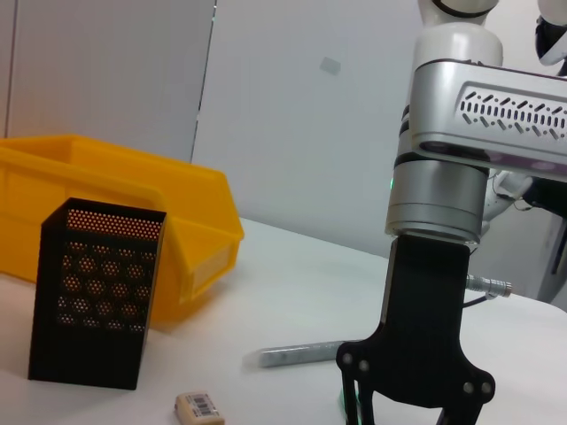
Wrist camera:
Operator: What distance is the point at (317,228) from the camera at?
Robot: 0.883 m.
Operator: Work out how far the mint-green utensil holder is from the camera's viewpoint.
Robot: This image doesn't seem to have a mint-green utensil holder in it.
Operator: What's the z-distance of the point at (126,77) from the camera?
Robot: 0.670 m.
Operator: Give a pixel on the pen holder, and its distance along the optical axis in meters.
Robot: (93,297), 0.353 m
